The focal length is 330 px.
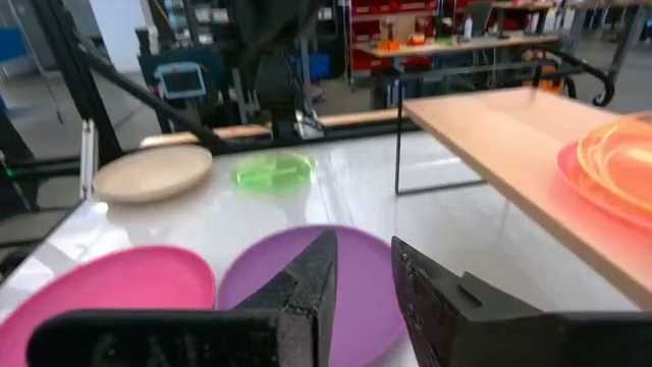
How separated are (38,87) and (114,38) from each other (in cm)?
187.0

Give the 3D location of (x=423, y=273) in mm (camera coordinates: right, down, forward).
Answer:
(22, 20, 76)

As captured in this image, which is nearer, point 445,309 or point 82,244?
point 445,309

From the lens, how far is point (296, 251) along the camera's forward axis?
1.283 ft

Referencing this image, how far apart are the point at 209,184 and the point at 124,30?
12.588ft

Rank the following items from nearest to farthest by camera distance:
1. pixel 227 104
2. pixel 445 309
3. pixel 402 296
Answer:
pixel 445 309 < pixel 402 296 < pixel 227 104

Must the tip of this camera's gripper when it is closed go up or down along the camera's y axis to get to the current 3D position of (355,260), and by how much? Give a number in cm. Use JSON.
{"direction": "down", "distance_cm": 6.5}

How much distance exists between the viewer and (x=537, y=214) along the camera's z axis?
212mm

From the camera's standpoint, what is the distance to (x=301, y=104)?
27.73 inches

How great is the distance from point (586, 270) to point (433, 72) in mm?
2557

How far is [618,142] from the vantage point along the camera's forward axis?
254mm

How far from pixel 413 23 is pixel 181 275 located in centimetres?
297.2

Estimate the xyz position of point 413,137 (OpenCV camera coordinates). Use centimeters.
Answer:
(18.0, -10.1, 69.5)

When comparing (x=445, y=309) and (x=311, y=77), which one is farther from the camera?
(x=311, y=77)

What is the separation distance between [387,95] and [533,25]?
70.16 inches

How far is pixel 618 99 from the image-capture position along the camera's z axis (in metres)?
2.814

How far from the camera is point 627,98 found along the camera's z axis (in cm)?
282.4

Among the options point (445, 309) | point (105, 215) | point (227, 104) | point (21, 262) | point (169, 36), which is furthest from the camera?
point (227, 104)

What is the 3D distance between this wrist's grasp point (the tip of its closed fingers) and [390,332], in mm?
202

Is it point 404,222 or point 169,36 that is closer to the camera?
point 404,222

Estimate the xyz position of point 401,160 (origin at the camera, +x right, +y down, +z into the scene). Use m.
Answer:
(0.135, -0.044, 0.601)

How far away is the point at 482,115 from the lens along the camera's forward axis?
1.204 feet

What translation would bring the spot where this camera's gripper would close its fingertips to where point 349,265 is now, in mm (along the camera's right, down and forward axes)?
(14, 70, 255)

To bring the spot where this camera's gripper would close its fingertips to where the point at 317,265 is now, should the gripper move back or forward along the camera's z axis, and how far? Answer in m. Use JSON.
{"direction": "back", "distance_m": 0.031}

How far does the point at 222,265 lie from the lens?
1.278ft

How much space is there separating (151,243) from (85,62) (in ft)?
1.204

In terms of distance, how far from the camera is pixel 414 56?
2670 millimetres
